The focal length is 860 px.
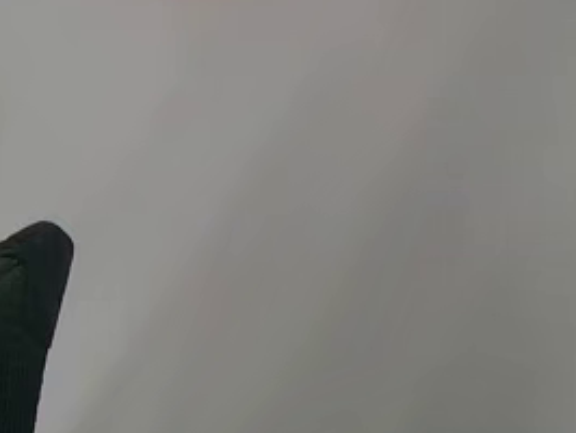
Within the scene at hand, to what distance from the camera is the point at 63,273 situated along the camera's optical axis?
0.338 ft

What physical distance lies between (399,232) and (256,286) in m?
0.038

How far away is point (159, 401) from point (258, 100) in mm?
87

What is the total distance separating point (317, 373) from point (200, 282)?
0.037 metres

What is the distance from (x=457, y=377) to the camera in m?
0.193

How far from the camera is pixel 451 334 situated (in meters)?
0.198

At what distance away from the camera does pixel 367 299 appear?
20.6 centimetres

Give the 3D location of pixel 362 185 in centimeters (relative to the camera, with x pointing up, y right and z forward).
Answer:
(0.8, 1.9, 22.2)

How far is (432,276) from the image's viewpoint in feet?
0.677

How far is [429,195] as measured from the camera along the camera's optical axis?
21.8 centimetres

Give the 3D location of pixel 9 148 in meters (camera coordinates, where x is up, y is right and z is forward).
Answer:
(0.019, -0.077, 0.236)

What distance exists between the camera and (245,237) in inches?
8.57

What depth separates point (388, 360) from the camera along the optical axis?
0.649 ft

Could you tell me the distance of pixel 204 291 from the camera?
211 millimetres

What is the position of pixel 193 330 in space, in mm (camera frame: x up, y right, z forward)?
(-27, -23, 206)

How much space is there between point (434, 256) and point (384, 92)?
51mm
